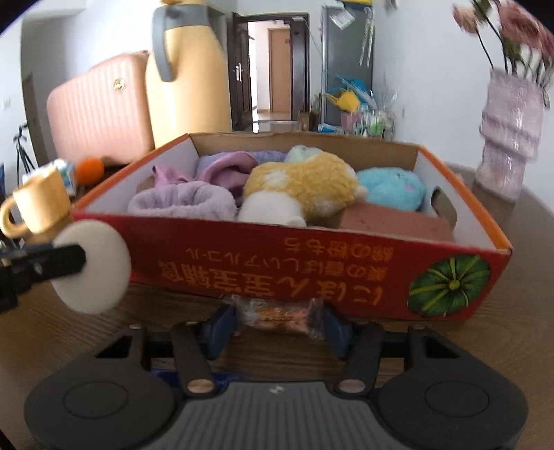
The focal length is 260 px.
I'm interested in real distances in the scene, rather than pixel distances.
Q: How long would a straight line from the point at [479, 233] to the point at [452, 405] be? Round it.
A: I get 0.16 m.
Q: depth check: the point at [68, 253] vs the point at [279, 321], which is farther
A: The point at [279, 321] is the farther one.
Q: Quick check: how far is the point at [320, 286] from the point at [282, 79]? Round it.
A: It's about 4.93 m.
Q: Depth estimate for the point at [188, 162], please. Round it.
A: It's about 0.33 m away.
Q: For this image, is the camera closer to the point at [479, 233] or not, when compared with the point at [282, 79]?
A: yes
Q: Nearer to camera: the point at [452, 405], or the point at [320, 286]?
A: The point at [452, 405], by the look of it.
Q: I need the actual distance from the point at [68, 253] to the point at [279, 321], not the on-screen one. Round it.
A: Estimated: 0.14 m.
